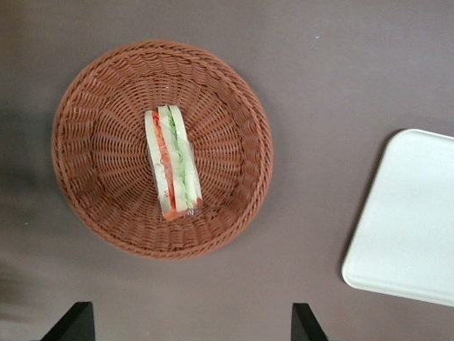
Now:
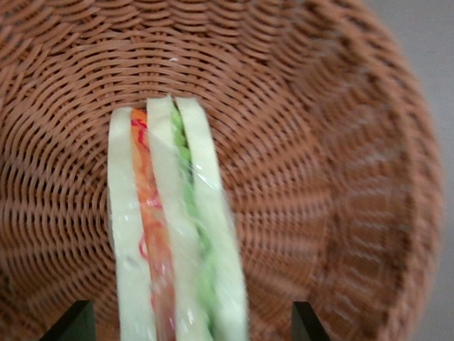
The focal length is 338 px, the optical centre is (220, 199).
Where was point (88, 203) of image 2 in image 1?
[137, 150]
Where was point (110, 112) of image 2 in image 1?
[143, 112]
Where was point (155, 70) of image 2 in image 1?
[159, 93]
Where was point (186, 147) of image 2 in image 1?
[174, 125]
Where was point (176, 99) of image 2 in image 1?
[169, 106]
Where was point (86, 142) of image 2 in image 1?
[134, 124]
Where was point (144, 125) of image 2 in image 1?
[158, 118]
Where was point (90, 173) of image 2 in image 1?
[136, 137]
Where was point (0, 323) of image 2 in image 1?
[104, 203]
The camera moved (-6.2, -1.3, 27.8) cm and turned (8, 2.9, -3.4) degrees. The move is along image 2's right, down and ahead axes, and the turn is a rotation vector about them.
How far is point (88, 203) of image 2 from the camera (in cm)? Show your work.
In image 1: (137, 150)
Lens distortion: small
With the camera's turn undone = (137, 150) rotated by (-8, -2.9, 3.4) degrees = (121, 192)
Shift in x = 121 - 88 = 33 px
Pixels from centre = 121 - 220 = -99 px
Depth = (focal length × move right - pixels from centre × move ahead) / shift = (338 × (-6.2) - (-99) × 27.8) / 33 = (-2095.6 - (-2752.2)) / 33 = 656.6 / 33 = 19.9 cm
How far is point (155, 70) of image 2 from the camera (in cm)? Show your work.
In image 1: (159, 93)
Lens distortion: small
With the camera's turn undone = (159, 93) rotated by (-8, -2.9, 3.4) degrees = (148, 138)
Shift in y = 138 - 70 = 68 px
Pixels from centre = 138 - 199 = -61 px
Depth = (focal length × move down - pixels from centre × move ahead) / shift = (338 × (-1.3) - (-61) × 27.8) / 68 = (-439.4 - (-1695.8)) / 68 = 1256.4 / 68 = 18.5 cm
